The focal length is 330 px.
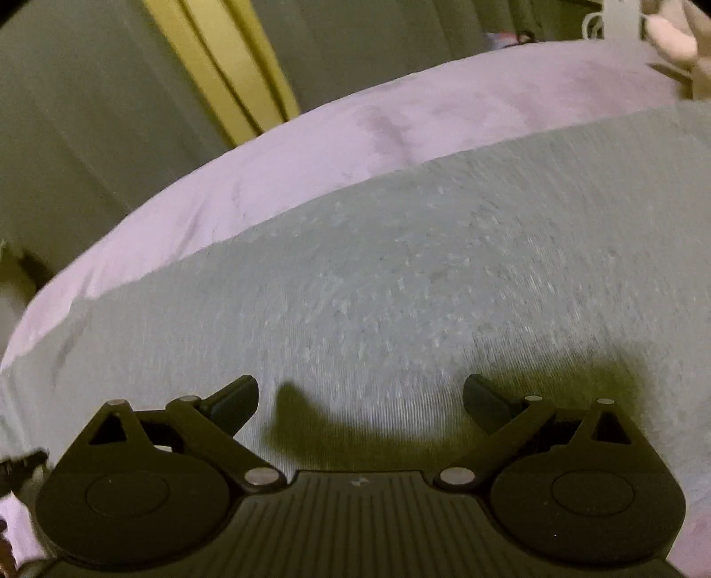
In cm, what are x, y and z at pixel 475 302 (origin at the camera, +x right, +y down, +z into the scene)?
(5.5, -0.1, 15.4)

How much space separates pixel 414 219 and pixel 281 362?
0.115 metres

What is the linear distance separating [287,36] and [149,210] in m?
0.802

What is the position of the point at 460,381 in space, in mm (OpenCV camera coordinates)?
(43, 33, 137)

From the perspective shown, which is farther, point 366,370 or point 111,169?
point 111,169

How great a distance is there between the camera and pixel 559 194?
17.0 cm

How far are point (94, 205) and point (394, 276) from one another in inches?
59.54

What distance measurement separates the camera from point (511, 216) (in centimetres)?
17.3

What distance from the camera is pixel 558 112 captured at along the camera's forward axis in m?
0.214

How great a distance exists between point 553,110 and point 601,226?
148 millimetres

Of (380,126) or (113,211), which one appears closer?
(380,126)

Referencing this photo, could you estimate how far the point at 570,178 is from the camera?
17.3 centimetres

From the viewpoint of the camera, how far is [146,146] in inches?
36.42

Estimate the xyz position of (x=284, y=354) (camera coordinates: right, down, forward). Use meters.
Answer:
(-0.043, 0.027, 0.176)

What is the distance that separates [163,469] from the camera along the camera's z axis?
0.052 meters

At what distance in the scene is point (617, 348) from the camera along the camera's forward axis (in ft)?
0.379

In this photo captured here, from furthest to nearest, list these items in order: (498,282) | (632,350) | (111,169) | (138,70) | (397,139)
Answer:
(111,169) → (138,70) → (397,139) → (498,282) → (632,350)

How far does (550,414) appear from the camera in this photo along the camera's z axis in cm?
7.8

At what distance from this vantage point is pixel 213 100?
2.892 feet

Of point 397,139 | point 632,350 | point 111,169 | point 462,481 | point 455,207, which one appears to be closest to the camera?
point 462,481

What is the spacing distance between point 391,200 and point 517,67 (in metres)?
0.279

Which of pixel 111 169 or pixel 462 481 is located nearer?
pixel 462 481

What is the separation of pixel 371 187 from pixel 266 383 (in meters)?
0.151
